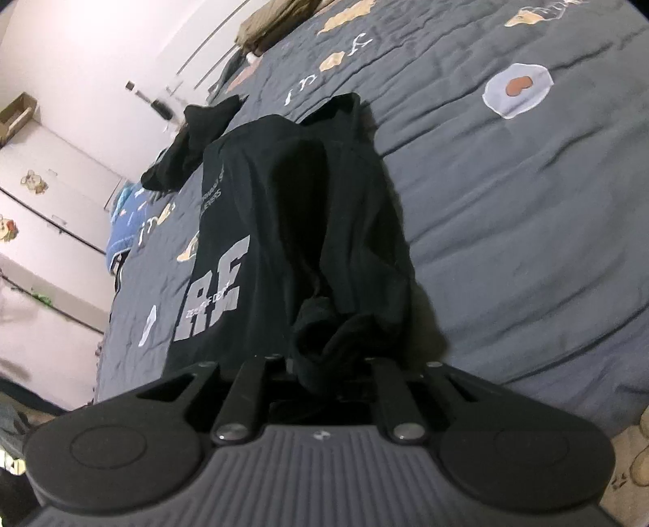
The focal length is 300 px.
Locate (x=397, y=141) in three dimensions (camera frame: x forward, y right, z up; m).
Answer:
(0.235, 0.064, 0.112)

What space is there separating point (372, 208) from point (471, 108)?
0.127m

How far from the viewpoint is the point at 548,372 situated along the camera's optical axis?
0.107 metres

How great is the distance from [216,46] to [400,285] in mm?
1926

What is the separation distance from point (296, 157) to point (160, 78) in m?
2.086

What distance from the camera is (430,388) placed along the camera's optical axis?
7.7cm

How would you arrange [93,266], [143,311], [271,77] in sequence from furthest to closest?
[93,266], [271,77], [143,311]

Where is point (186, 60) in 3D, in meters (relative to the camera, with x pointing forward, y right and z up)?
(1.408, -0.851, 1.333)

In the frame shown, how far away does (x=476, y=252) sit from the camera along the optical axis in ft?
0.497

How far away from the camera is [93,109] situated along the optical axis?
1563 mm

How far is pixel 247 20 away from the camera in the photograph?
1073 mm

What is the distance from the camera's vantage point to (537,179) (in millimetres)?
136

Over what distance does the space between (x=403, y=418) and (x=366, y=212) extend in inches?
5.37

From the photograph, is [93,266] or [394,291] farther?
[93,266]

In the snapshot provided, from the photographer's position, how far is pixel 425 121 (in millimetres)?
223

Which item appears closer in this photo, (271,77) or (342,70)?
(342,70)

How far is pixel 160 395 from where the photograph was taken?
0.235 feet

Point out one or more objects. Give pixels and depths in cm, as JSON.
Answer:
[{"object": "grey bedspread", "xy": [506, 226], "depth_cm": 14.3}]
